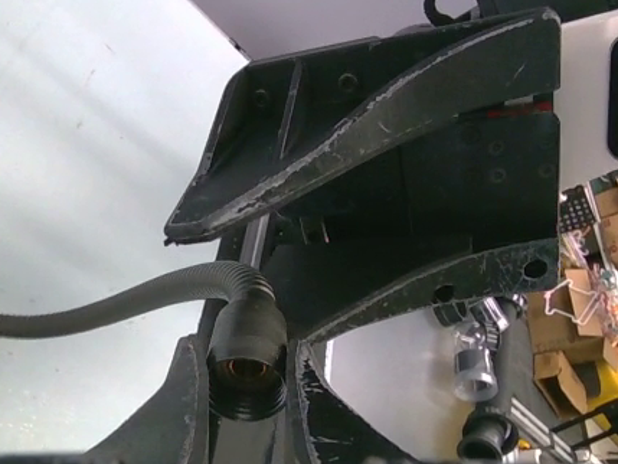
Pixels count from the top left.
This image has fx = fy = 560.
Depth ordering question: the spot at pixel (474, 147) in front of the spot at pixel (411, 124) relative to the camera?
Answer: No.
Is the spot at pixel (385, 203) less than 16 cm away from where the picture was taken?
Answer: No.
Has the spot at pixel (529, 424) got more than 50 cm of space between it and the camera?
Answer: Yes.
